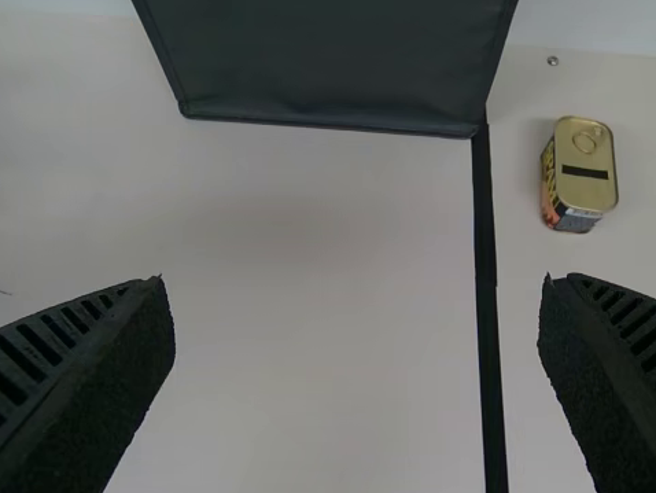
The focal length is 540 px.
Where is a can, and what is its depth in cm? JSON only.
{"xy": [578, 166], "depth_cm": 48.1}
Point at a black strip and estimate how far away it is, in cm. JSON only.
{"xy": [483, 208], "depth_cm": 50.9}
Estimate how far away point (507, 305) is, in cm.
46.8
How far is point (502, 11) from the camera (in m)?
0.41
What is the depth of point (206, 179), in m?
0.50
